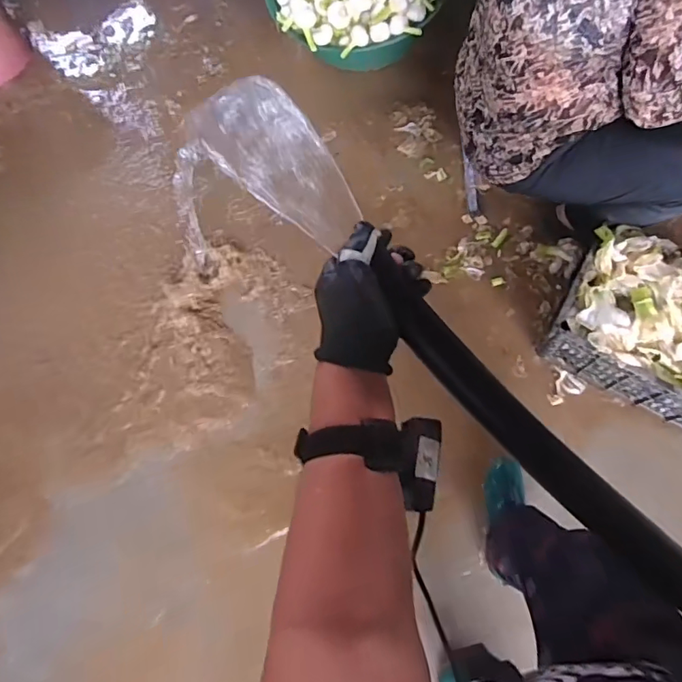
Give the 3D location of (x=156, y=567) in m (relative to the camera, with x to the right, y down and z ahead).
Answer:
(-0.383, 0.471, 1.233)

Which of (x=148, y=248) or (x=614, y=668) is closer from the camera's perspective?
(x=614, y=668)

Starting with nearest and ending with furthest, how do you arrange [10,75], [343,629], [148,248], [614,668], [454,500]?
[343,629]
[614,668]
[454,500]
[148,248]
[10,75]

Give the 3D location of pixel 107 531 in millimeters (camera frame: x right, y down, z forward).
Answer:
(-497, 399, 1250)

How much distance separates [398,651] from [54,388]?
1217mm

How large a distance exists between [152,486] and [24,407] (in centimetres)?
35.7

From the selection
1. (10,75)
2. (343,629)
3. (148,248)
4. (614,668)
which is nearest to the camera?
(343,629)

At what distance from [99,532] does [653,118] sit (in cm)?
142.9

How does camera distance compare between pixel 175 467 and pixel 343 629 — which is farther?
pixel 175 467

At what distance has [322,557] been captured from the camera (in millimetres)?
336

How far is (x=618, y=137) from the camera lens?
3.023 ft

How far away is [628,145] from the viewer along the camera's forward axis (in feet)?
3.013

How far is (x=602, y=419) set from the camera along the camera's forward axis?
1.169 meters

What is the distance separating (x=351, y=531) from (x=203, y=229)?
45.88 inches

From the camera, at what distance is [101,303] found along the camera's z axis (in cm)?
138.7

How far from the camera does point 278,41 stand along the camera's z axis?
1.582 m

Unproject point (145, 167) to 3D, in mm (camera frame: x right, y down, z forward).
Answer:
(-552, -508, 1478)

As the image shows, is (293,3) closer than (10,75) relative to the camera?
Yes

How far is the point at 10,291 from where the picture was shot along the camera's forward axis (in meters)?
1.431

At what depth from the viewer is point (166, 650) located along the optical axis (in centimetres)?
119.4

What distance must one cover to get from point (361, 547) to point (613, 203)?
3.140 ft

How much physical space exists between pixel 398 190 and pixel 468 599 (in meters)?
0.984

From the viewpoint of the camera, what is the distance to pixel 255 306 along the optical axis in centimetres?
133.1
